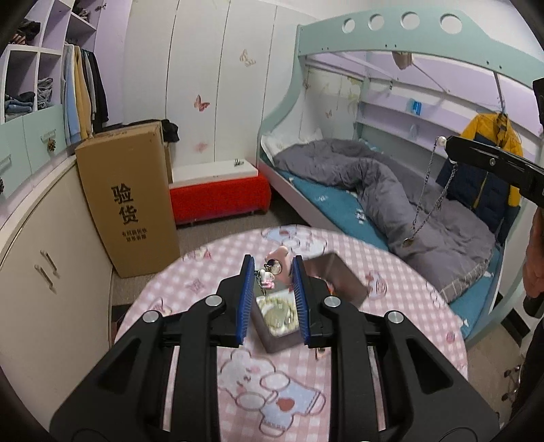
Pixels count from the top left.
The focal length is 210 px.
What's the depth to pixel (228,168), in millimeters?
1557 mm
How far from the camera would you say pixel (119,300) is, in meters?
0.873 m
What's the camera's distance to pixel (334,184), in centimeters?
131.6 cm
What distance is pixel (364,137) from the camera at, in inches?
83.2 in
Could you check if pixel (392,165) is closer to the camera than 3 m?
yes
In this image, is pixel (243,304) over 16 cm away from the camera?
no
